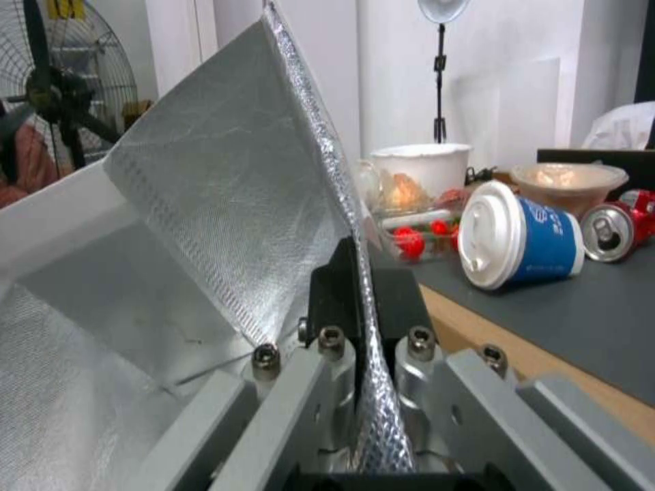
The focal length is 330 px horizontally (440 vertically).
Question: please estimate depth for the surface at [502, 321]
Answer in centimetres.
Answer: roughly 31 cm

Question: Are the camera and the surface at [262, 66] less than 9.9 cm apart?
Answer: no

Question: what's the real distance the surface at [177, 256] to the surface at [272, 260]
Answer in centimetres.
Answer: roughly 5 cm

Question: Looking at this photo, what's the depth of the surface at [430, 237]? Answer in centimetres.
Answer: roughly 46 cm

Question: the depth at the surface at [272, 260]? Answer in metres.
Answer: roughly 0.20 m

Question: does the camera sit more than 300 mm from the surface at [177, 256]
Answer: no

